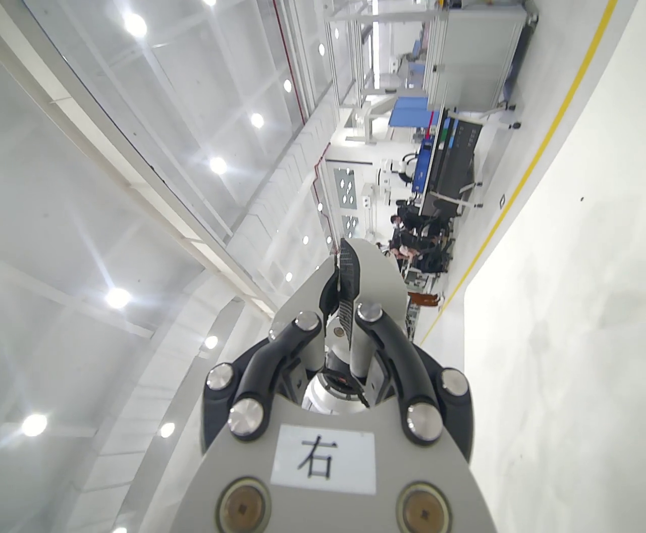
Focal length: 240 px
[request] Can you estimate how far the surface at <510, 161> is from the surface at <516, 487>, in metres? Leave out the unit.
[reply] 2.56
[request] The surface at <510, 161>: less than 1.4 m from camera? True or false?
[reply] False
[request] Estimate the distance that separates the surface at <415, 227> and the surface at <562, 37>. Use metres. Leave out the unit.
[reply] 2.74
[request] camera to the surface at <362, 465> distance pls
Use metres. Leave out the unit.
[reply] 0.05
